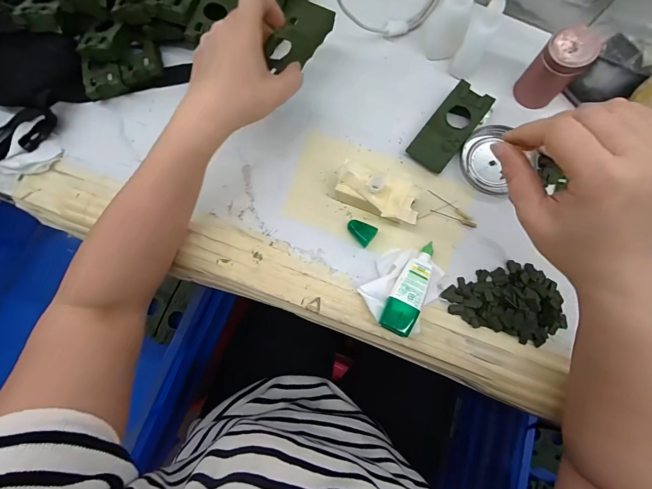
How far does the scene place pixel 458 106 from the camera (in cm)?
33.7

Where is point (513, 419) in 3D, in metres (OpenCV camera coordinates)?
(0.383, 0.357, 0.618)

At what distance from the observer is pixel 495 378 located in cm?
29.8

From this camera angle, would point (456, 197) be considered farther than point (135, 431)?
No

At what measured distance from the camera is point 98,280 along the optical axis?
0.843ft

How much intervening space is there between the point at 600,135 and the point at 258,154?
1.003 ft

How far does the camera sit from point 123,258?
26.4cm

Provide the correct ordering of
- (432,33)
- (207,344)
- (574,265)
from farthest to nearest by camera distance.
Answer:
(207,344) → (432,33) → (574,265)

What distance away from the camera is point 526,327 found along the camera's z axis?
0.964 feet

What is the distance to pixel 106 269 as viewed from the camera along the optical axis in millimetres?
258

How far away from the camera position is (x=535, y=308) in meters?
0.298

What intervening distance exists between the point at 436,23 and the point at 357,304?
315mm

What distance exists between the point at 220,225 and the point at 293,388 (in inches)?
10.55

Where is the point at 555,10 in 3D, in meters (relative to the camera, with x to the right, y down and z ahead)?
(0.261, -0.266, 0.345)

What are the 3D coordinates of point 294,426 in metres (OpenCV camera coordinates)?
(-0.037, 0.214, 0.356)

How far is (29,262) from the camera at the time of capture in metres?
0.516

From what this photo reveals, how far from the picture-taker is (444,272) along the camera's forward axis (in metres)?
0.316

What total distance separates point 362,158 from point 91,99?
0.332 meters

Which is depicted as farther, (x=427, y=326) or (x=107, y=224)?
(x=427, y=326)

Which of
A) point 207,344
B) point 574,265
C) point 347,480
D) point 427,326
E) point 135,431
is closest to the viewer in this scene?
point 574,265

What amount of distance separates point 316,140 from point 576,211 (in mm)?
259

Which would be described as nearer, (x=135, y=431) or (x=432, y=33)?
(x=432, y=33)
